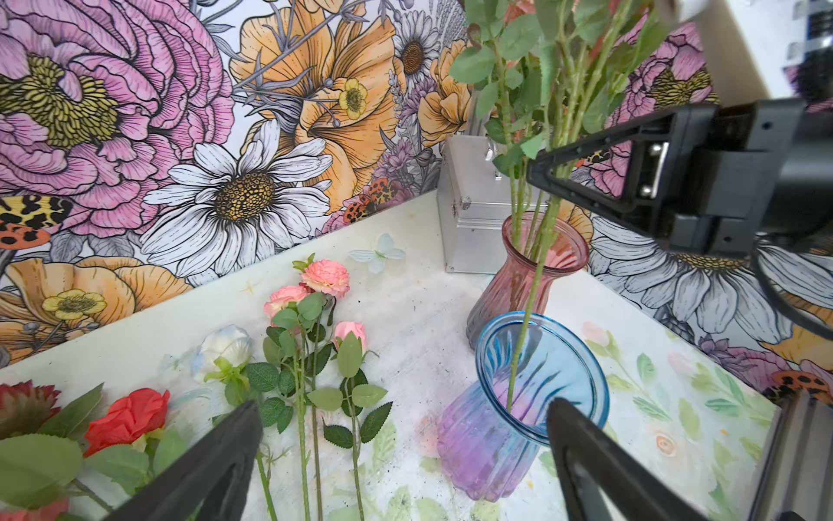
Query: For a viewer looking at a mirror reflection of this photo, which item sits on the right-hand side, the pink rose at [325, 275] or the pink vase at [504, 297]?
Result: The pink rose.
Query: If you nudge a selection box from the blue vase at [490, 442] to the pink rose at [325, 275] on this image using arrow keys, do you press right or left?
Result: Left.
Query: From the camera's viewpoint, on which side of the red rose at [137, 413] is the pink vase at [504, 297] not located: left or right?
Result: Left.
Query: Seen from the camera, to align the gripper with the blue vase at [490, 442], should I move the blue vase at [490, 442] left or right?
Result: Left.
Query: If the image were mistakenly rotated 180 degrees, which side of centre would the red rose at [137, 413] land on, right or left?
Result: Right.
